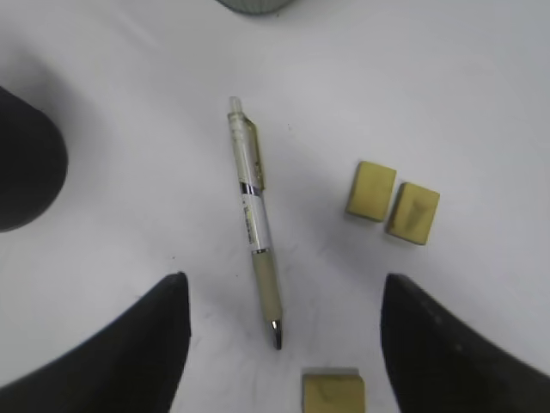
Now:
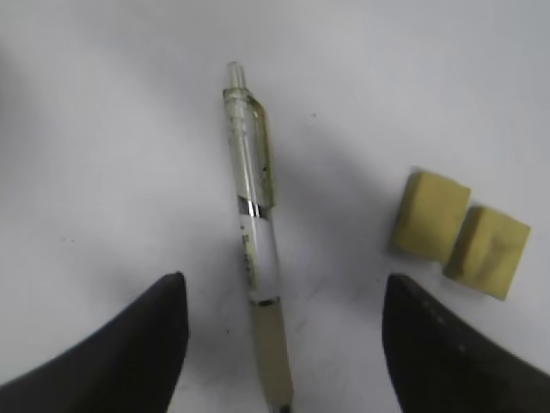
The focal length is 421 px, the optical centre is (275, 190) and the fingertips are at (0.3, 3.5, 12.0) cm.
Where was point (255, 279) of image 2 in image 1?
[254, 235]
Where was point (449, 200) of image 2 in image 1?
[382, 179]
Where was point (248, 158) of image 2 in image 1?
[245, 157]
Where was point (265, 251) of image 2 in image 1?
[259, 217]
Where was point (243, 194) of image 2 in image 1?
[243, 181]
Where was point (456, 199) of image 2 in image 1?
[387, 178]
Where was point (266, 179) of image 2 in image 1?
[258, 170]
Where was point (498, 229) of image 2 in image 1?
[416, 196]
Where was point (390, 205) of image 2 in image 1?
[345, 184]
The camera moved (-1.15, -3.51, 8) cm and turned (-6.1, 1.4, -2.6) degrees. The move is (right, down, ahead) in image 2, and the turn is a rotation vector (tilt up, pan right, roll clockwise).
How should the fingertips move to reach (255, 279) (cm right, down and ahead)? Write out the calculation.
Match in image 1: (254, 235)
Lens distortion: small
Without the rotation = (254, 235) rotated by (6.1, -1.4, 2.6) degrees = (243, 189)
Disparity in y = 189 − 279 = -90 px
Pixels from centre = 189 − 190 = -1 px
Depth = (focal length × move down − pixels from centre × move ahead) / disparity = (421 × (-3.51) − (-1) × 8) / (-90) = (-1477.71 − (-8)) / (-90) = -1469.71 / (-90) = 16.3 cm
Right of the camera = (x − centre x) × depth / focal length = (255 − 275) × 16.3 / 421 = -0.8 cm
Down from the camera = (y − centre y) × depth / focal length = (279 − 190) × 16.3 / 421 = 3.4 cm
From the fingertips = (right, down, depth) − fingertips = (-0.8, 3.4, 16.3) − (0.3, 3.5, 12.0) = (-1.1, -0.1, 4.3) cm
Between the fingers? no
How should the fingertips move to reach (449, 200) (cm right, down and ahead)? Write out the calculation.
Match in image 1: (382, 179)
Lens distortion: small
Without the rotation = (382, 179) rotated by (6.1, -1.4, 2.6) degrees = (373, 139)
Disparity in x = 373 − 449 = -76 px
Pixels from centre = 373 − 275 = 98 px
Depth = (focal length × move right − pixels from centre × move ahead) / disparity = (421 × (-1.15) − 98 × 8) / (-76) = (-484.15 − 784) / (-76) = -1268.15 / (-76) = 16.7 cm
Right of the camera = (x − centre x) × depth / focal length = (449 − 275) × 16.7 / 421 = 6.9 cm
Down from the camera = (y − centre y) × depth / focal length = (200 − 190) × 16.7 / 421 = 0.4 cm
From the fingertips = (right, down, depth) − fingertips = (6.9, 0.4, 16.7) − (0.3, 3.5, 12.0) = (6.6, -3.1, 4.7) cm
Between the fingers? no
